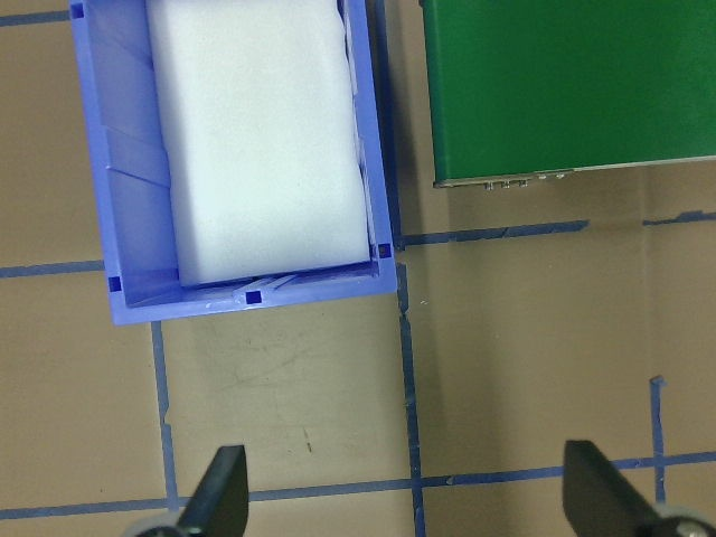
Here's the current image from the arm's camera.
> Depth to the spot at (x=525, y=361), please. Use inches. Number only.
19.7
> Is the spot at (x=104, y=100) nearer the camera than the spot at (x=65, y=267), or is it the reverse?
spot at (x=104, y=100)
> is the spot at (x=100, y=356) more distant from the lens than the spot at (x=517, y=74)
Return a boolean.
True
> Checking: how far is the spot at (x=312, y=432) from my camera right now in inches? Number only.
19.9
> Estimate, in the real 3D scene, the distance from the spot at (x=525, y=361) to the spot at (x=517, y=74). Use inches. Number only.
10.3
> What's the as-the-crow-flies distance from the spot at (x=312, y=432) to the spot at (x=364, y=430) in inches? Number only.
2.0
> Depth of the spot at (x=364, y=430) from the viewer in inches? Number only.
19.9
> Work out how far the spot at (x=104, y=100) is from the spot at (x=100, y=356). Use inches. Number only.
10.1
